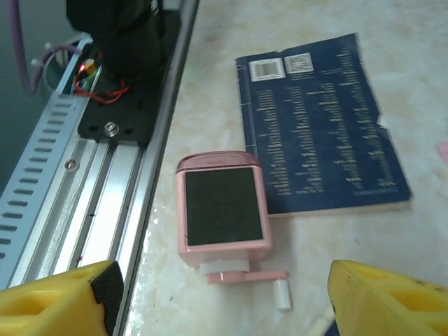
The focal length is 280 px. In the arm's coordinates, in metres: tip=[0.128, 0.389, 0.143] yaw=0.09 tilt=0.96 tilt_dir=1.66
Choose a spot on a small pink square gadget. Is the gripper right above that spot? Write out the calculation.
Small pink square gadget: pixel (222, 210)
Going straight down, the gripper lands at: (224, 301)
Offset right in the image ~ -0.002 m
Offset up in the image ~ 0.043 m
Image right, in the arm's axes = (cos(yaw), sin(yaw)) = (cos(0.09), sin(0.09)) = (0.996, 0.090)
Image up, in the arm's axes = (-sin(yaw), cos(yaw)) = (-0.090, 0.996)
Move = offset right * image right + offset up * image up = -0.002 * (0.996, 0.090) + 0.043 * (-0.090, 0.996) = (-0.006, 0.043) m
Goal = tip + move = (0.128, 0.389) + (-0.006, 0.043) = (0.122, 0.432) m
Distance to move = sqrt((-0.006)**2 + 0.043**2) = 0.043 m
Lined up (within 0.02 m)? 0.043 >= 0.02, so no
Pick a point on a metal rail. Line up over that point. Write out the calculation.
Metal rail: pixel (90, 175)
Going straight down, the gripper lands at: (224, 301)
Offset right in the image ~ -0.123 m
Offset up in the image ~ 0.105 m
Image right, in the arm's axes = (cos(yaw), sin(yaw)) = (cos(0.09), sin(0.09)) = (0.996, 0.090)
Image up, in the arm's axes = (-sin(yaw), cos(yaw)) = (-0.090, 0.996)
Move = offset right * image right + offset up * image up = -0.123 * (0.996, 0.090) + 0.105 * (-0.090, 0.996) = (-0.132, 0.094) m
Goal = tip + move = (0.128, 0.389) + (-0.132, 0.094) = (-0.004, 0.483) m
Distance to move = sqrt((-0.132)**2 + 0.094**2) = 0.162 m
Lined up to begin with (within 0.02 m)? 0.162 >= 0.02, so no
